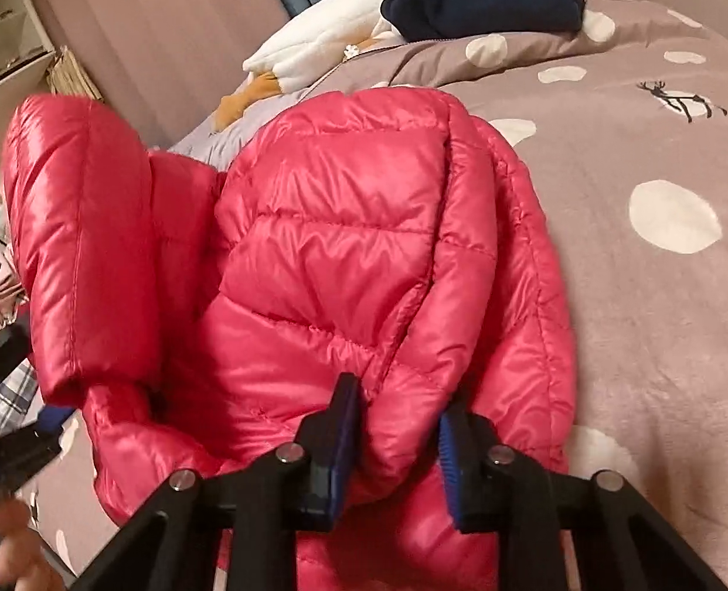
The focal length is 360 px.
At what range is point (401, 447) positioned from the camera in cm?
9.3

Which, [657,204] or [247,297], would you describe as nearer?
[247,297]

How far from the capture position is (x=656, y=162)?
7.10 inches

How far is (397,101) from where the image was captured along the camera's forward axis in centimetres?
12.9

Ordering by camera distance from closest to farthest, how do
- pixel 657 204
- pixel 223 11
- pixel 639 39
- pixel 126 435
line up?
1. pixel 126 435
2. pixel 657 204
3. pixel 639 39
4. pixel 223 11

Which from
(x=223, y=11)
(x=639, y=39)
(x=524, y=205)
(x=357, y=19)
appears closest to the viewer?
(x=524, y=205)

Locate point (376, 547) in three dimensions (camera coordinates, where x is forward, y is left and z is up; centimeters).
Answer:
(9.7, -0.2, -8.2)

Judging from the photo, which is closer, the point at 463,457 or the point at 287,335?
the point at 463,457

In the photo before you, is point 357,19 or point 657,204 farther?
point 357,19

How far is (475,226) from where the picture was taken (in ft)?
0.351

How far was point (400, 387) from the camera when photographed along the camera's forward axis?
100 mm

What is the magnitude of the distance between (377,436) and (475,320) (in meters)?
0.044

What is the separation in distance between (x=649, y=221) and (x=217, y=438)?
24.9 cm

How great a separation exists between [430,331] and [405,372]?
1.4 cm

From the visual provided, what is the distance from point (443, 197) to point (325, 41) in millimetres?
674

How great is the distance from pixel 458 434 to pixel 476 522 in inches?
1.02

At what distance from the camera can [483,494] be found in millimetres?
66

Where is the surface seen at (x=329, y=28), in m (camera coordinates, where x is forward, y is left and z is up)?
(0.566, 0.084, 0.526)

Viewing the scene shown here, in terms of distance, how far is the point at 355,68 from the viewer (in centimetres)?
46.0

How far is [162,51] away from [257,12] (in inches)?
18.75

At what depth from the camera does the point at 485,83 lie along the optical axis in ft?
1.337

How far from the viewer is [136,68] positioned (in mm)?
1131

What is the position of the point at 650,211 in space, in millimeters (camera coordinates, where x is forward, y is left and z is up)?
(161, -171, 51)
